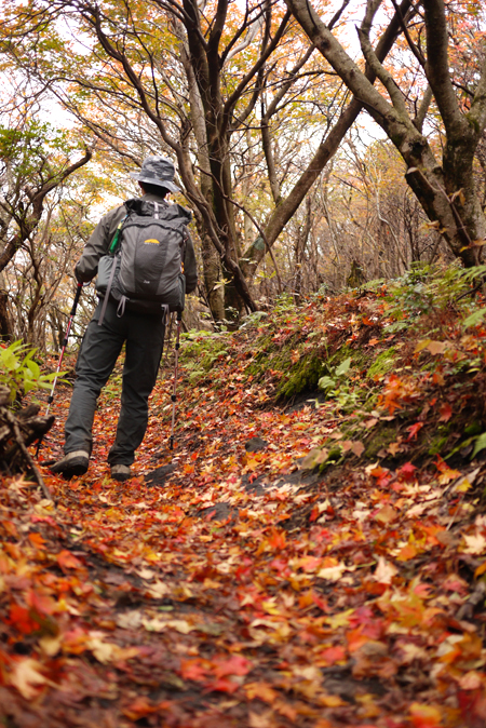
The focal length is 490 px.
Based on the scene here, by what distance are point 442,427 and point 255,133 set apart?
14.4 metres

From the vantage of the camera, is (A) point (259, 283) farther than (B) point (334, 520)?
Yes

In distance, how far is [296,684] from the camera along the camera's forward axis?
1517mm

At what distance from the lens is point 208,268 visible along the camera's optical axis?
991cm

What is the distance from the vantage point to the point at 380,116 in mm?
5168

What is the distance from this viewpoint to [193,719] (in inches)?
51.2

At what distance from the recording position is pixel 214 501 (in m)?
3.58

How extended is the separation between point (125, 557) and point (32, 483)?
729 millimetres

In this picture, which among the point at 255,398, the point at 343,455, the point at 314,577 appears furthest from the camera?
the point at 255,398

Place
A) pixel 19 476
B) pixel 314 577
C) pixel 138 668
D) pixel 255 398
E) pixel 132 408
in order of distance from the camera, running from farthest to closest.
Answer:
pixel 255 398 > pixel 132 408 > pixel 19 476 > pixel 314 577 > pixel 138 668

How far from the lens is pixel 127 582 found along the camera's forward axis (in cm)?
205

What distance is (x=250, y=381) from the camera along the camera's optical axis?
6.32m

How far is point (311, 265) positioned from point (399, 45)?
6.03 metres

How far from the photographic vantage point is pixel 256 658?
168cm

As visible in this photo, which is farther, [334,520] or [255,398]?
[255,398]

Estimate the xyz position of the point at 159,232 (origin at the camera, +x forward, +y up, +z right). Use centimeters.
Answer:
(435, 116, -74)

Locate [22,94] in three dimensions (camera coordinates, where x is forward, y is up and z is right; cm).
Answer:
(1027, 561, -460)

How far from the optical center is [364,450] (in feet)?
10.4

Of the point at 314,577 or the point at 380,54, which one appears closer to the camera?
the point at 314,577

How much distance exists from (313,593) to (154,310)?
3076 mm

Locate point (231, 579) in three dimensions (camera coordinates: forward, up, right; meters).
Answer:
(2.31, -1.01, -0.05)

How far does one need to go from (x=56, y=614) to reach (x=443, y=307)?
324 cm

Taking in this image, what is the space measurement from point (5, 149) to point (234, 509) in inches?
357
